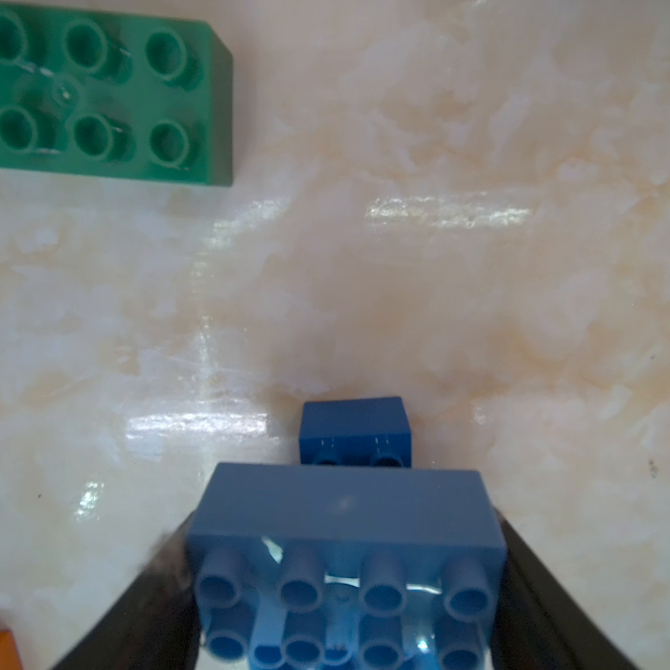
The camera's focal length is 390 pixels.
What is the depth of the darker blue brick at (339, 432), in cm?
10.8
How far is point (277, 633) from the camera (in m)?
0.074
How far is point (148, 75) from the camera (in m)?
0.086
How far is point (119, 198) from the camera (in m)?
0.111
